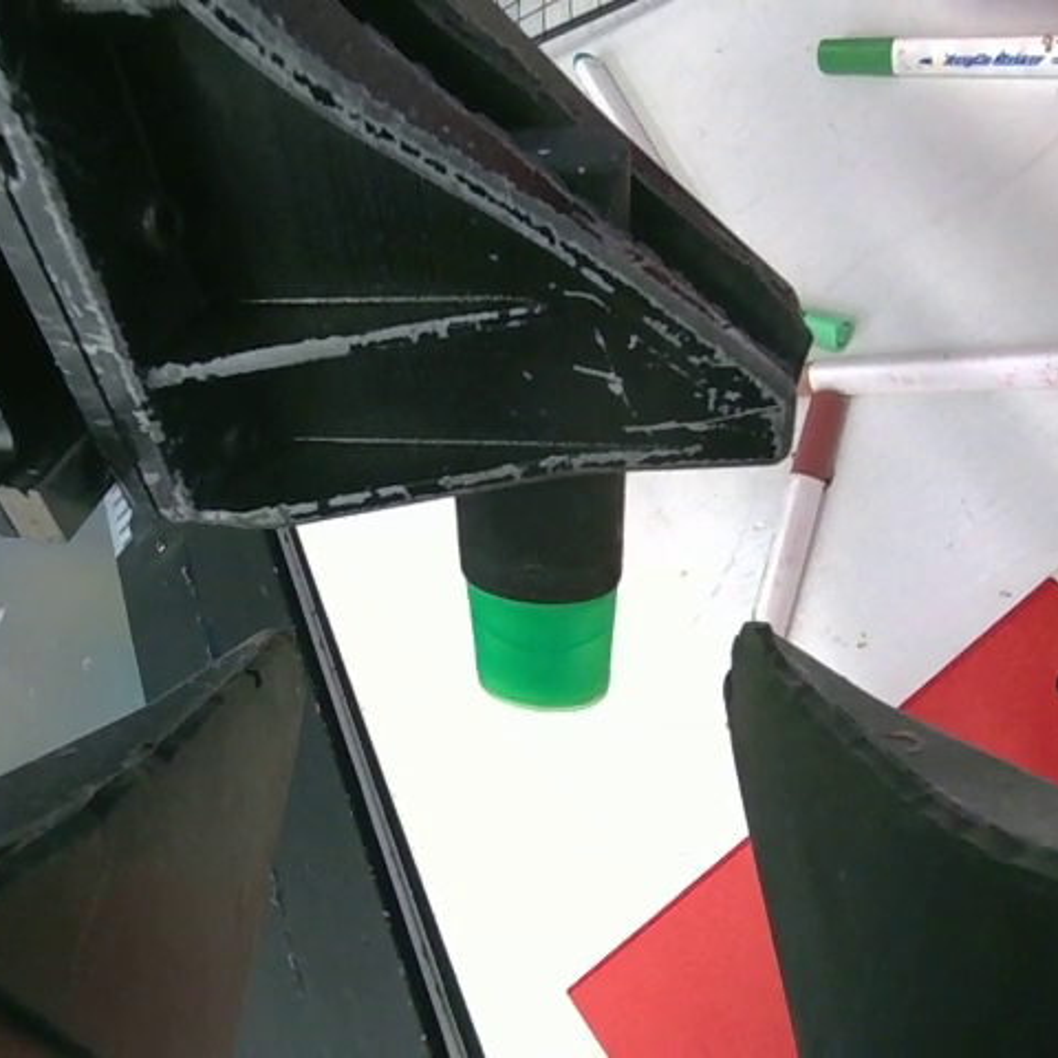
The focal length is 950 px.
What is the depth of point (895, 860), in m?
0.083
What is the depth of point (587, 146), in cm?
11.8
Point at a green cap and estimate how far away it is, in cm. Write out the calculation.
Position in the image: (543, 640)
Edge pixels: (474, 645), (610, 651)
Size in the image = √((610 - 474)² + (651 - 645)²) = 136 px
Physical size ≈ 2.4 cm
Distance = focal length × physical size / size in the image = 950 × 2.4 / 136 = 16.8 cm
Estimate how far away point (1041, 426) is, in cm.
29.7
